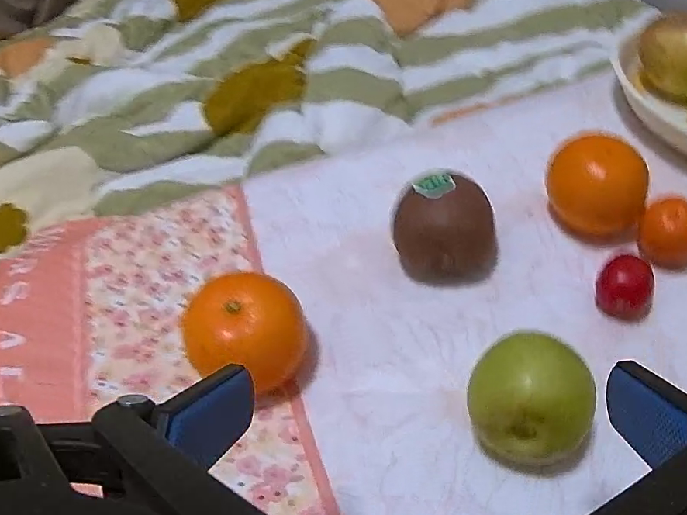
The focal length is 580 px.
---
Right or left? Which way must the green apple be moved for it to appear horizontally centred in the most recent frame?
left

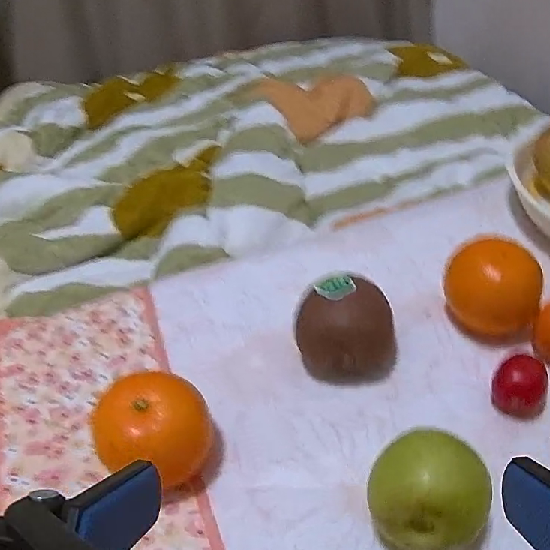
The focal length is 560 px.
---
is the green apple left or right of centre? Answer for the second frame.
right

